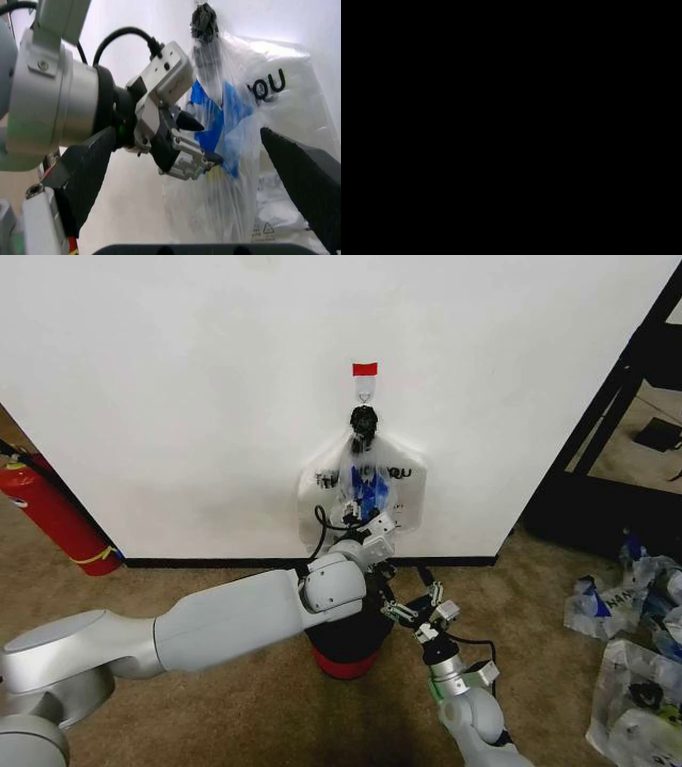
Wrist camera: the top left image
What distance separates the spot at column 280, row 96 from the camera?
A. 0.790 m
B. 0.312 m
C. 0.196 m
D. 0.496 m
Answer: B
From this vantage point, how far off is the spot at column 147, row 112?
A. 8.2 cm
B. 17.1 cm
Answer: B
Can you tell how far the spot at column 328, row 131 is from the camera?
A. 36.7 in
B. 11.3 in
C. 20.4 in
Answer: B
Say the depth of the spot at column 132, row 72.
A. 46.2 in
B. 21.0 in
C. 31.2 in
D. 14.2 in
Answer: B
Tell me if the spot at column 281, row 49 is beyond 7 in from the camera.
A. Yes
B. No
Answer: A
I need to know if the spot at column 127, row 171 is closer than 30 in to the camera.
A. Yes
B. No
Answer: A
